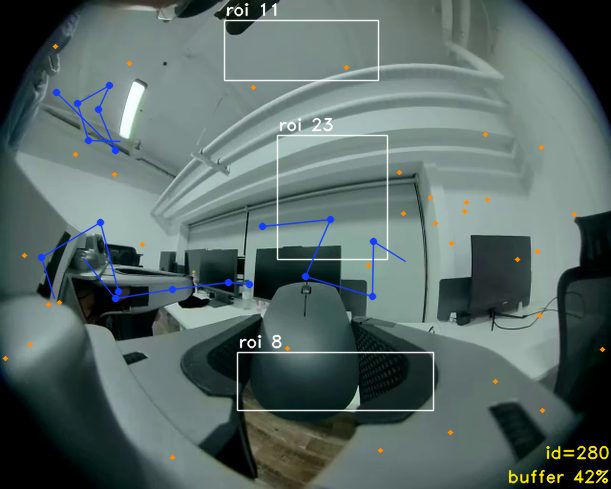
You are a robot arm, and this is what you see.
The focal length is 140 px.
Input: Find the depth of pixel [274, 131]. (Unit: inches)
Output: 32.7 in.
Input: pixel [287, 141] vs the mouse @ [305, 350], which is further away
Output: Pixel [287, 141].
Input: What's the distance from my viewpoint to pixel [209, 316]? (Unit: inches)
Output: 27.3 in.
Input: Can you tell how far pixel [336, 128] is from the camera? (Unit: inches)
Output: 35.6 in.
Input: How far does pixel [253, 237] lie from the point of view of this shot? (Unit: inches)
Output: 58.2 in.
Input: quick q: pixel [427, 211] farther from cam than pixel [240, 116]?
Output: No.
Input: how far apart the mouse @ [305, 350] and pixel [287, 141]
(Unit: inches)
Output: 54.9 in.
